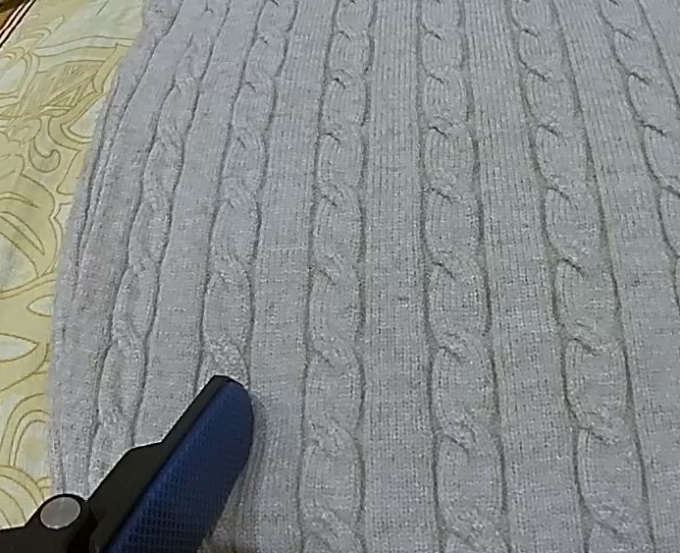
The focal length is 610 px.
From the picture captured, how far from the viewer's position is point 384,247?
0.126 metres

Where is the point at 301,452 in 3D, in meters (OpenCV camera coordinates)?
(-0.008, 0.033, 0.111)

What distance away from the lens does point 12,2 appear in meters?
0.248

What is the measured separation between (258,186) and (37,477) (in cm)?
8.8

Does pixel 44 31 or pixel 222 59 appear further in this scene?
pixel 44 31

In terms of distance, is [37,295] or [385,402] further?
[37,295]

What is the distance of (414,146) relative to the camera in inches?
5.36

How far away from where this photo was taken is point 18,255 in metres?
0.158

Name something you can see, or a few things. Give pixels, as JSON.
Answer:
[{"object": "light grey cable-knit sweater", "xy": [508, 160]}]

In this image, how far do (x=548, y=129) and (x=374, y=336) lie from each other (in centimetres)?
6.3

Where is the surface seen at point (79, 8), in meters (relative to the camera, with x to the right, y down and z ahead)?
(-0.115, -0.104, 0.220)

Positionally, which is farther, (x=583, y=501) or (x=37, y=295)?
(x=37, y=295)

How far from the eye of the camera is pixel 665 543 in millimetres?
87

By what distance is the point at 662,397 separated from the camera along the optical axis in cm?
9.9

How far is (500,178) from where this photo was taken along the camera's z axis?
0.127 m

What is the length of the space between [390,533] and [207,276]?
0.215ft

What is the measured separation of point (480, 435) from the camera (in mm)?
105

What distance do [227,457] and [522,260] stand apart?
6.9 cm
